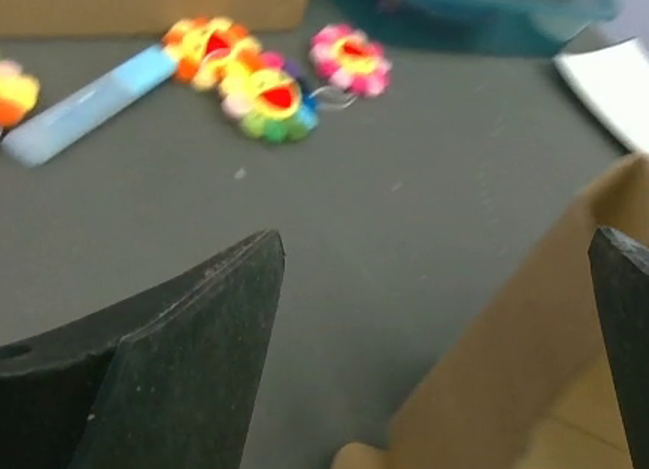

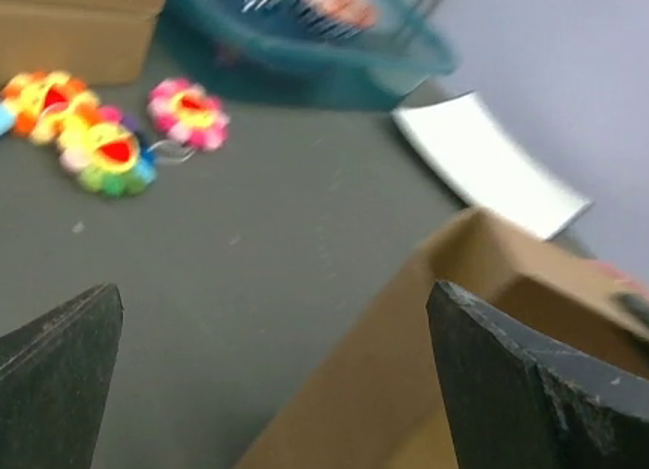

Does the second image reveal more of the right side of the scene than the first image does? Yes
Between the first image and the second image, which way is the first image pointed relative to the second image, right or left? Left
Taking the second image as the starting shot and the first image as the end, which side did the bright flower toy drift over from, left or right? Left
